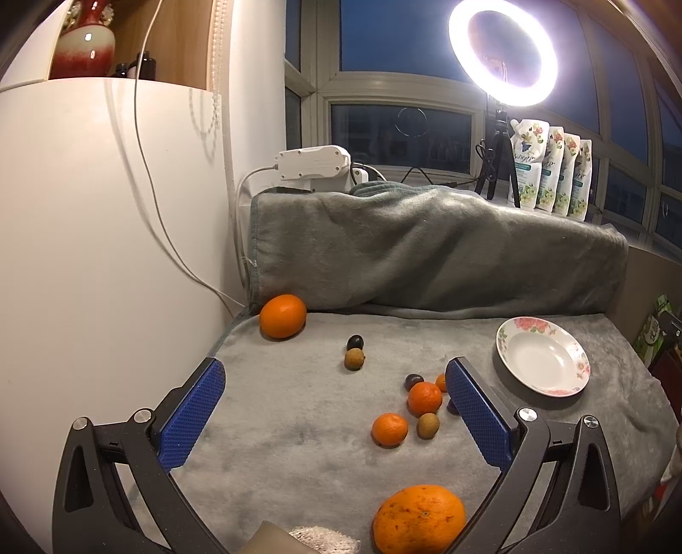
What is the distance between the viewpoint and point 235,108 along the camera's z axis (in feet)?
1.174

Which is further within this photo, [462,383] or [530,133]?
[530,133]

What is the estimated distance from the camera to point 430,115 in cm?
93.5

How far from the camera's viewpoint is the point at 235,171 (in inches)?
15.60

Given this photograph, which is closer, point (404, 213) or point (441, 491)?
point (441, 491)

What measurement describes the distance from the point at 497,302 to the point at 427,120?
36.81 inches

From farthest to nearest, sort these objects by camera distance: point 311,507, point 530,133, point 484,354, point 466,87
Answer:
point 466,87
point 530,133
point 484,354
point 311,507

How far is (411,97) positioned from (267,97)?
725mm

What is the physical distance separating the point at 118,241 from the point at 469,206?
1.527 feet

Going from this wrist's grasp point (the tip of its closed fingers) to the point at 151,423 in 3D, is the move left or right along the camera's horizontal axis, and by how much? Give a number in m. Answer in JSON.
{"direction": "left", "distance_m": 0.057}

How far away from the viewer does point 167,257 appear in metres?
0.269

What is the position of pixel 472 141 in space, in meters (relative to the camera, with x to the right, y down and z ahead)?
(0.627, -0.643, 0.943)

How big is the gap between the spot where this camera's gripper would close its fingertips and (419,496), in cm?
14.4

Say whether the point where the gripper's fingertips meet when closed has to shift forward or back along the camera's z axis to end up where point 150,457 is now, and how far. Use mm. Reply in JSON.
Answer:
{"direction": "back", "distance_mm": 86}

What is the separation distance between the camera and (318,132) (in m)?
0.978

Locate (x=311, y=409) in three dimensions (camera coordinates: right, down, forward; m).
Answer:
(-0.027, 0.146, 0.277)

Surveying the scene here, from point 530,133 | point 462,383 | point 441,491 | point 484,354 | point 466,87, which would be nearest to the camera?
point 462,383

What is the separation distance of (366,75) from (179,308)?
111.7 cm

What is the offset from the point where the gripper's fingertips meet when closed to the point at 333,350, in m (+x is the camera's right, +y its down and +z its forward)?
(-0.002, 0.062, 0.239)

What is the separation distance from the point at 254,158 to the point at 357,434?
493mm

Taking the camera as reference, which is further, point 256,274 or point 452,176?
point 452,176

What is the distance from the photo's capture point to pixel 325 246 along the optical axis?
16.02 inches

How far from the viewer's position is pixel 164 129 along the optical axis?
0.220 metres

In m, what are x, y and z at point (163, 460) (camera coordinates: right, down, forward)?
(-0.050, 0.052, 0.051)

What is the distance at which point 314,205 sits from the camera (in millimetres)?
392

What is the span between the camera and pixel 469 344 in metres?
0.362

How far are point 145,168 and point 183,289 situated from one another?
0.537ft
